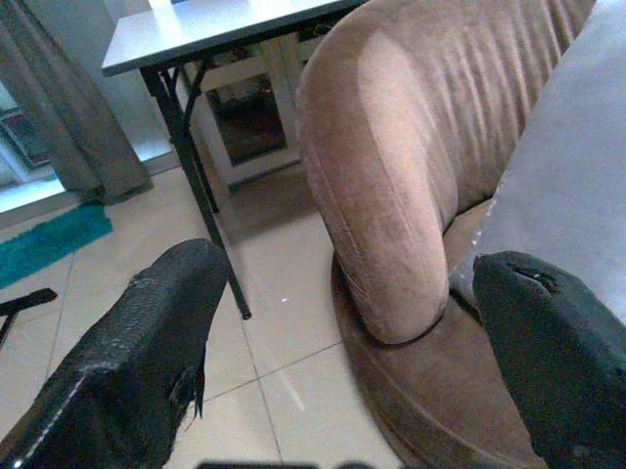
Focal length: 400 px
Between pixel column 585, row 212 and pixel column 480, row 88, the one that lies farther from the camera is pixel column 480, row 88.
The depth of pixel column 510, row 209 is 18.2 inches.
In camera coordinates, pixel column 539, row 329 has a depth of 2.9 inches.
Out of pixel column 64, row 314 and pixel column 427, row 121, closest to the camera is pixel column 427, row 121.
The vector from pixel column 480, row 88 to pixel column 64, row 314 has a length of 49.7 inches.
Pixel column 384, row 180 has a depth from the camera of 17.7 inches.
